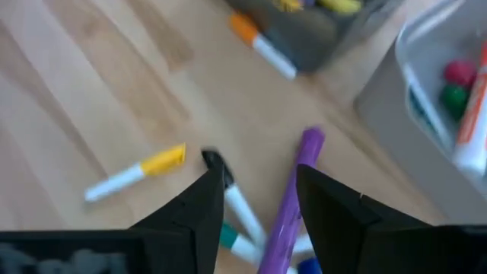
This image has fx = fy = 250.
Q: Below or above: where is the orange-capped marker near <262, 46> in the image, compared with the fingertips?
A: Above.
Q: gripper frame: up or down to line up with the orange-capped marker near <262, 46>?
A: Up.
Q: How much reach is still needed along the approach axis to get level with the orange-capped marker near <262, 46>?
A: 15.5 centimetres.
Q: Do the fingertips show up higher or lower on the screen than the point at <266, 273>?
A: Higher.
